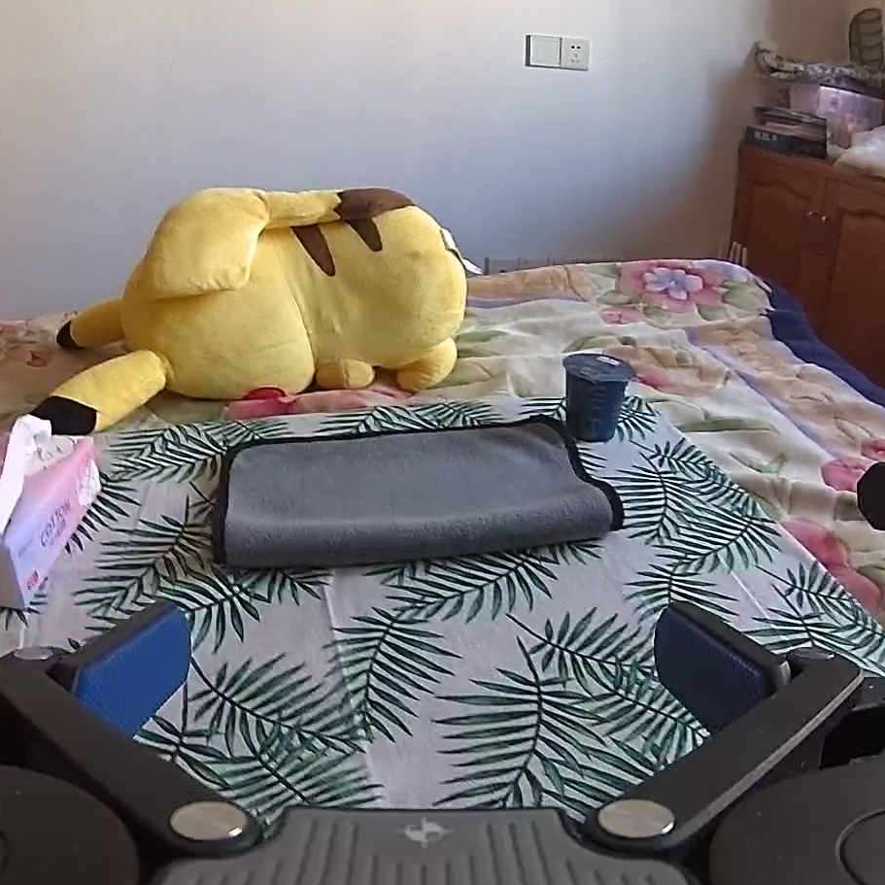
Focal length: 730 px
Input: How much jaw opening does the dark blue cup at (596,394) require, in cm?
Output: Around 5.6 cm.
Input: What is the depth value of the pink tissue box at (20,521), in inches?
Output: Around 16.4 in.
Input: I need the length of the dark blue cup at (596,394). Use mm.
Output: Around 81 mm.
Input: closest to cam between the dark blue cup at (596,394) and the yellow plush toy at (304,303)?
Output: The dark blue cup.
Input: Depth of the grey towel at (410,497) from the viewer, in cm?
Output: Around 53.8 cm.
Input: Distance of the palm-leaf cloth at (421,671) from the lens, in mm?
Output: Around 397 mm.
